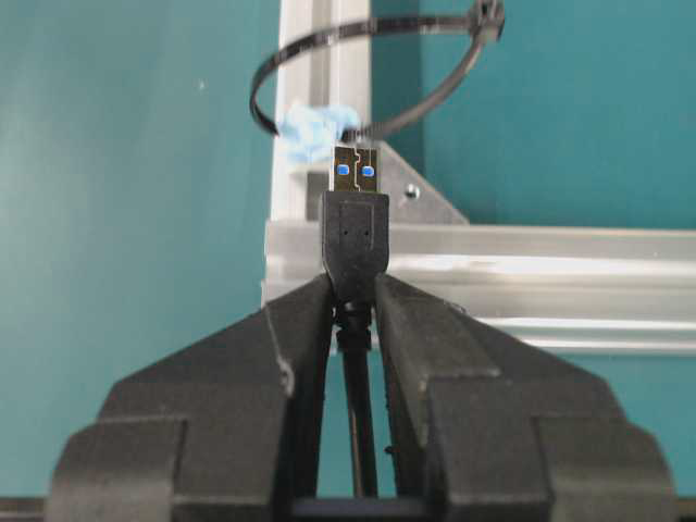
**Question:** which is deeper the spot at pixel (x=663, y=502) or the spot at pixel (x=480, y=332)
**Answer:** The spot at pixel (x=480, y=332)

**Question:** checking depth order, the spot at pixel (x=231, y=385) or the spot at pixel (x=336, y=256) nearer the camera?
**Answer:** The spot at pixel (x=231, y=385)

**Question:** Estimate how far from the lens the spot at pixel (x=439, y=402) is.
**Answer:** 7.8 cm

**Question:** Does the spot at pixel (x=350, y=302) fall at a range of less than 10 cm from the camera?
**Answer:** No

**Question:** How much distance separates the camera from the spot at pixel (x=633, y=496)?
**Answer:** 6.6 cm

